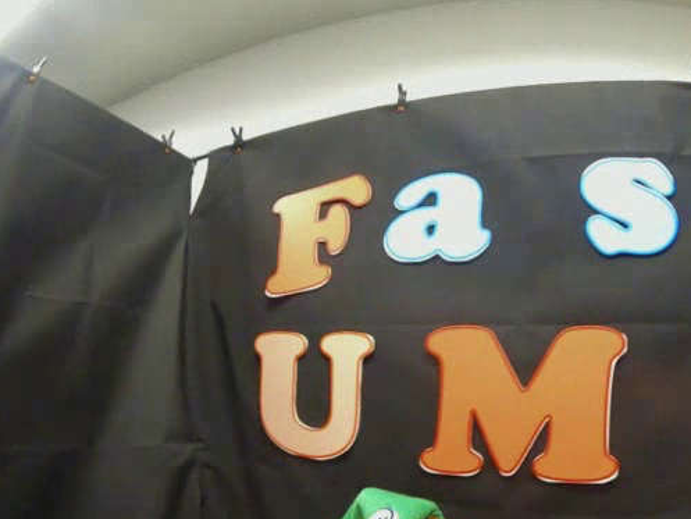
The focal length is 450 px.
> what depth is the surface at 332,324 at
The camera sees the surface at 332,324 at a depth of 37.5 inches.
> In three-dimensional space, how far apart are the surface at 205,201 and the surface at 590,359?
Measured point to point, the surface at 205,201 and the surface at 590,359 are 44.0 inches apart.
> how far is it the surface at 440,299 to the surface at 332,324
The surface at 332,324 lies at a distance from the surface at 440,299 of about 9.5 inches.
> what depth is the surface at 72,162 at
In this image, the depth of the surface at 72,162 is roughly 36.7 inches.
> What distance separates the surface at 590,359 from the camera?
From the lens, the surface at 590,359 is about 26.6 inches away.
